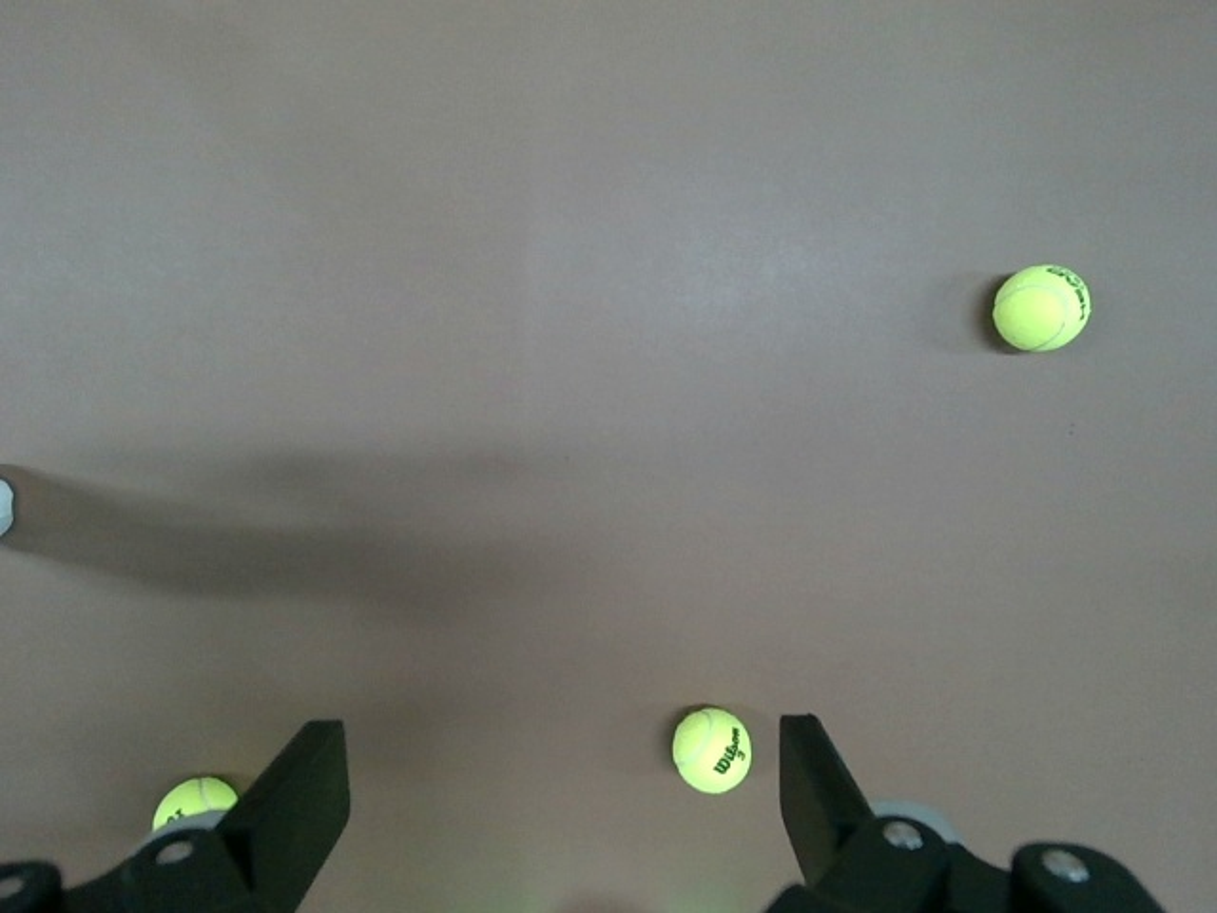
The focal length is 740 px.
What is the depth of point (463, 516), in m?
0.642
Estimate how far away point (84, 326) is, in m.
0.617
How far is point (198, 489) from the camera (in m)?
0.640
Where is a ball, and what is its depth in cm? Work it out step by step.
Pixel: (1041, 305)
Opposite edges: (1042, 265), (1042, 350)
Size in pixels = 350 − 265 = 85 px
Real size ≈ 6.6 cm
Distance = focal length × real size ÷ size in pixels = 740 × 6.6 ÷ 85 = 57.5 cm
